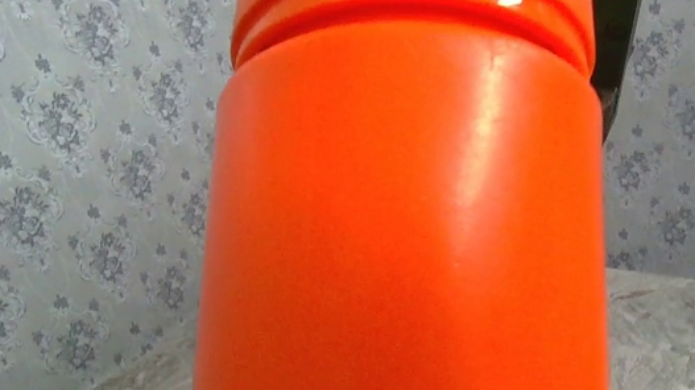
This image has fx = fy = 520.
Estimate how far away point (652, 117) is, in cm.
58.0
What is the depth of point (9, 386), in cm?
43.1
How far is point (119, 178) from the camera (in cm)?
49.8
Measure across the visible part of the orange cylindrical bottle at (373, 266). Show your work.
Physical size ~ 4.5 cm
Edges: (206, 266), (602, 266)
Size in pixels = 602 - 206 = 396 px
